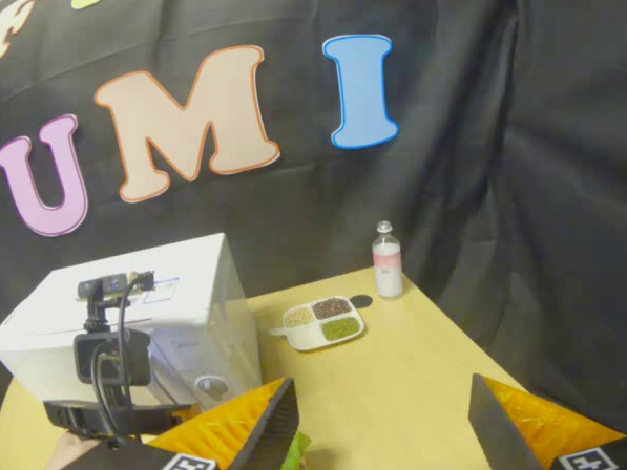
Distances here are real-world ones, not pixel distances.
How distant is the spot at pixel (130, 121) from the spot at pixel (589, 307)? No need to be exact. Answer: 1147 millimeters
What distance is the spot at pixel (333, 381) from the camera at? No need to be exact. Answer: 523 millimeters
How far away from the viewer does the spot at pixel (273, 136) sit? No need to be exact. Answer: 680 millimeters
Which of these is closer to the viewer: the spot at pixel (472, 65) or the spot at pixel (432, 341)? Answer: The spot at pixel (432, 341)
I'd like the distance from the camera to the spot at pixel (589, 307). No need to be exact. Answer: 585 millimeters
From where this photo was taken, how far away is the spot at pixel (130, 121)? No need to be exact. Answer: 590 millimeters
